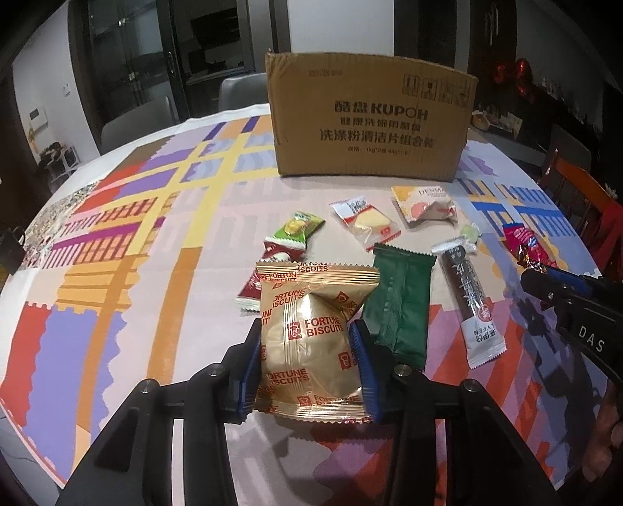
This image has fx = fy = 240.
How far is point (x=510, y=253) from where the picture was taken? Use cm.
19.1 centimeters

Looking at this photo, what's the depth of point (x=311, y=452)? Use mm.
108 millimeters

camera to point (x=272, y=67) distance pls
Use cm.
17.5 centimeters

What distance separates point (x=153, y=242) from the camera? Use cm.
22.9 centimeters

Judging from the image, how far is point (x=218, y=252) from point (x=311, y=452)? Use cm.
18.0 centimeters

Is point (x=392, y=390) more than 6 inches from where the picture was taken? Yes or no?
no

